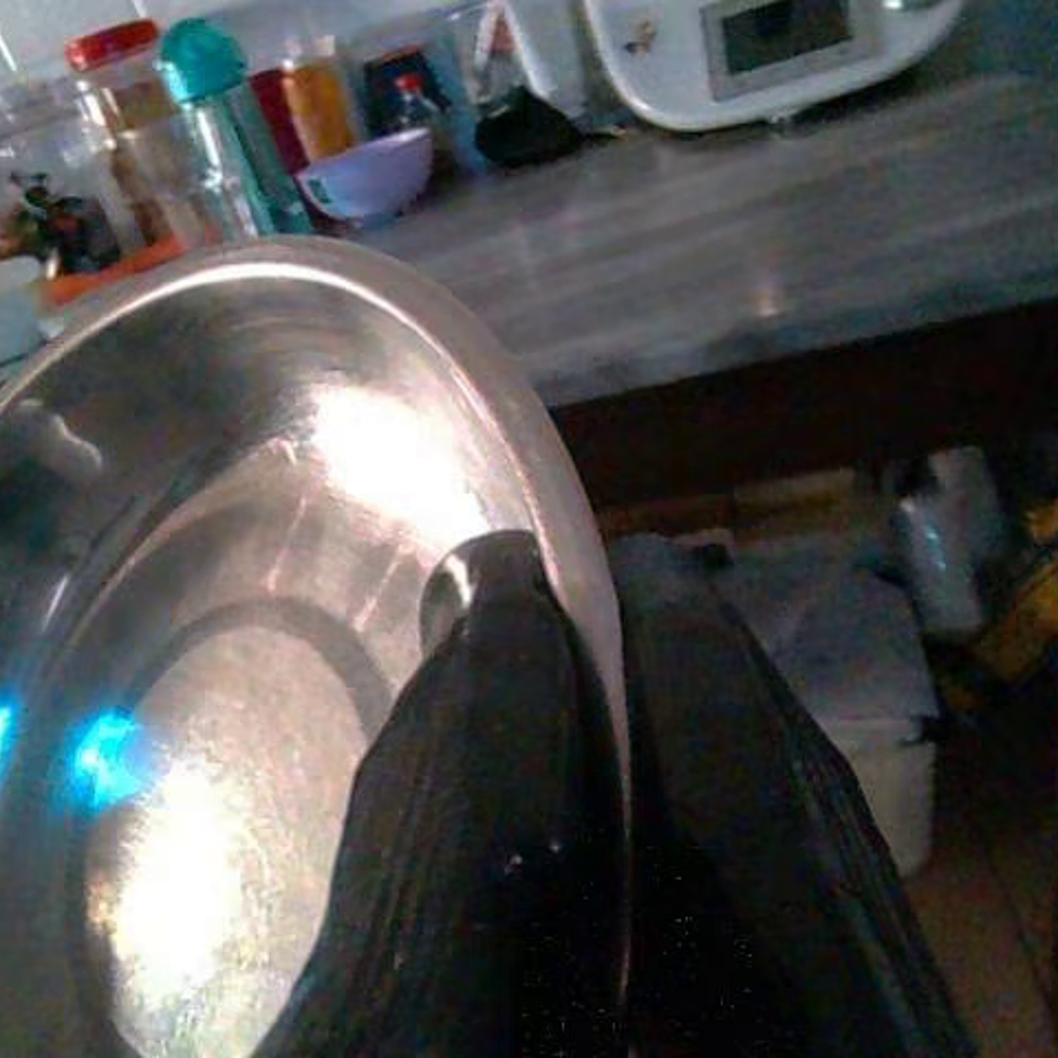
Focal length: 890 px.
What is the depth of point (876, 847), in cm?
6.0
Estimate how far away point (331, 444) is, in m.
0.143
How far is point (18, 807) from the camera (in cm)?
17.2
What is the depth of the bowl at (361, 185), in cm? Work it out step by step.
True size ≈ 11.9 cm
Endpoints: (314, 204), (431, 157)
Apparent size = √((431 - 314)² + (204 - 157)²) = 126 px
Depth = focal length × true size / apparent size = 890 × 11.9 / 126 = 84.1 cm
